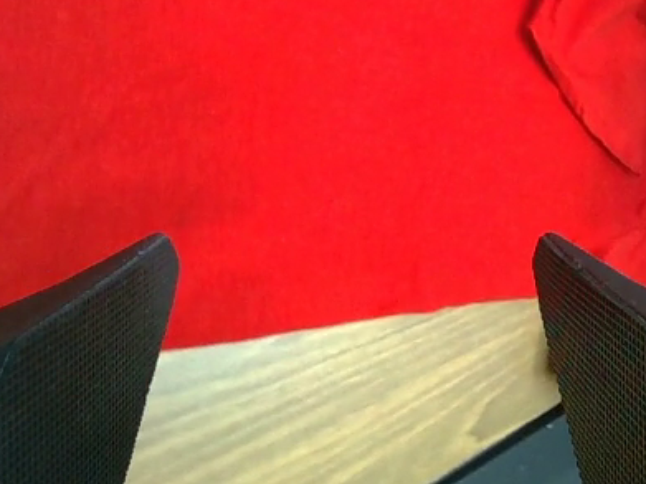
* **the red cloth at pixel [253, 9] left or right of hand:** Left
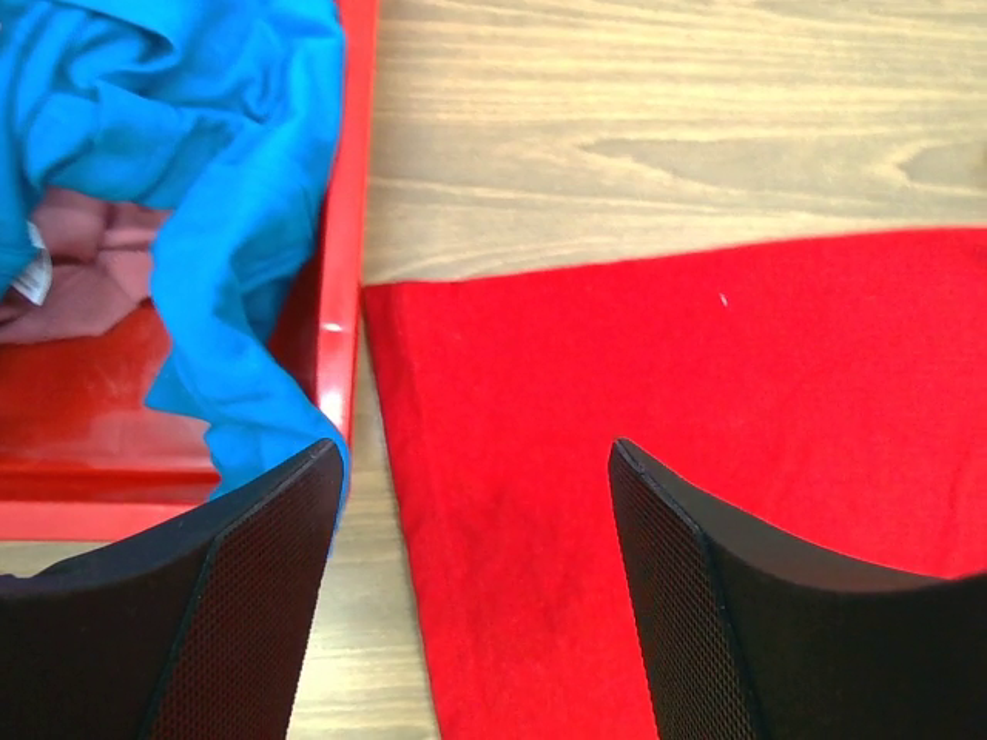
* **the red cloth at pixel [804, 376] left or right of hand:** Right
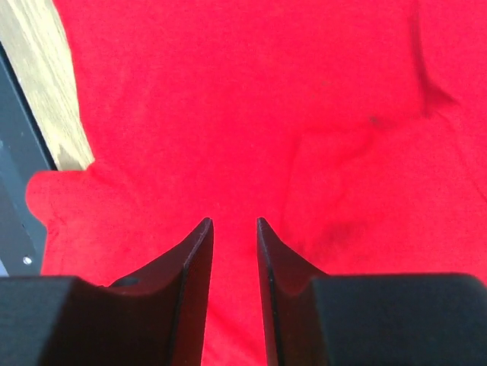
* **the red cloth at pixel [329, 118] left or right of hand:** Right
